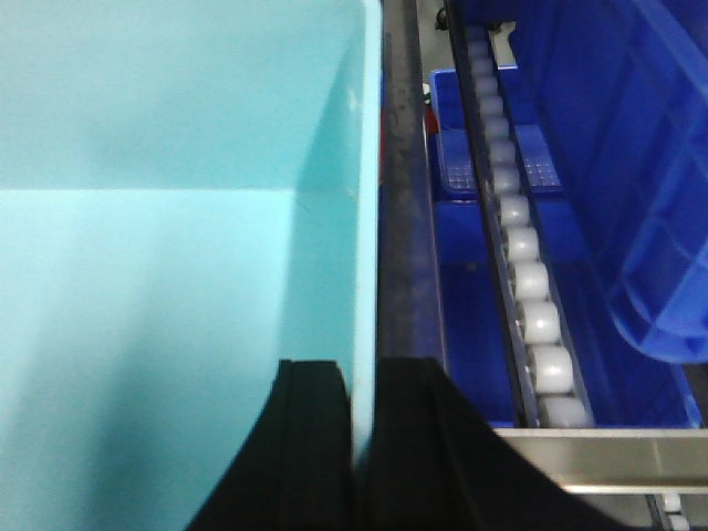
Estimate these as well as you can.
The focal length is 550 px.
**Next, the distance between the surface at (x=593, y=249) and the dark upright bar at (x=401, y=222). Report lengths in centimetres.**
16.5

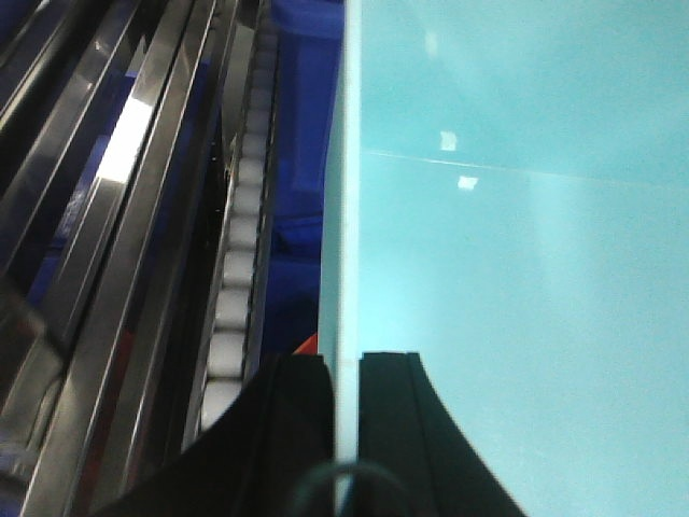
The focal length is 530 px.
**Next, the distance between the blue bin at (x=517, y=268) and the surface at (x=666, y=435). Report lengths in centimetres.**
8.8

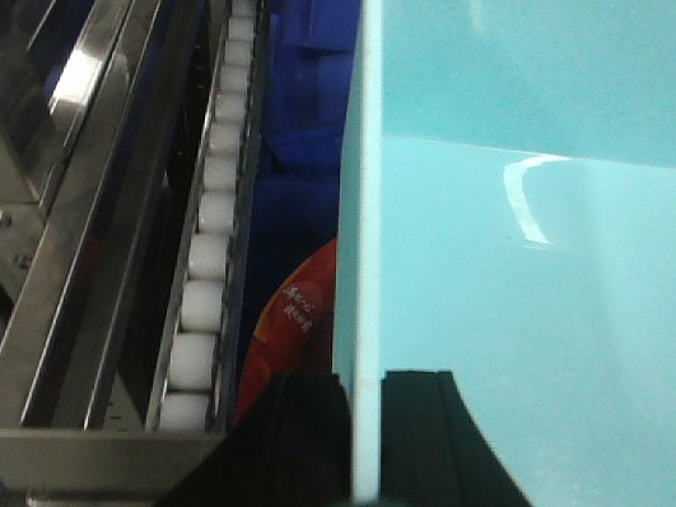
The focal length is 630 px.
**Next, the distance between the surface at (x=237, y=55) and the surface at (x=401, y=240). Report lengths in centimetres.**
37.6

